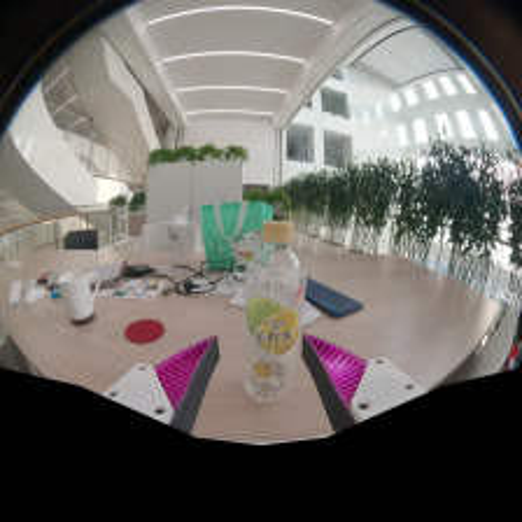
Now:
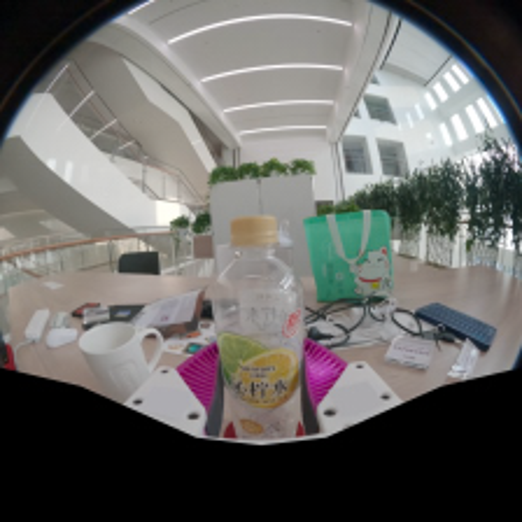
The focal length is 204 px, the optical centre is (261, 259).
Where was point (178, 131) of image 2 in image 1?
[129, 109]
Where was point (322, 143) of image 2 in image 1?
[267, 129]
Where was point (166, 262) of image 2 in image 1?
[104, 240]
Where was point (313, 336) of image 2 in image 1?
[187, 285]
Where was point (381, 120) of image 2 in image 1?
[333, 113]
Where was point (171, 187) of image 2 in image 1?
[113, 165]
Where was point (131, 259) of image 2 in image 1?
[75, 237]
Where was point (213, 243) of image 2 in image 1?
[145, 222]
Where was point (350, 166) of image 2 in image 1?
[292, 153]
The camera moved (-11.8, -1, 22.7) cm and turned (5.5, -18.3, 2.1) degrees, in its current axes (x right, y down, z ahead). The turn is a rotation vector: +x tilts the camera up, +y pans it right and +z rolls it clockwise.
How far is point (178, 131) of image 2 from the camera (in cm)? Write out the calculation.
Same point in image 1: (129, 109)
Lens distortion: too large to triangulate
Depth ≈ 476.4 cm
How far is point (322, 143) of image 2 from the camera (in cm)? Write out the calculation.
Same point in image 1: (267, 129)
Lens distortion: too large to triangulate
Depth ≈ 721.7 cm
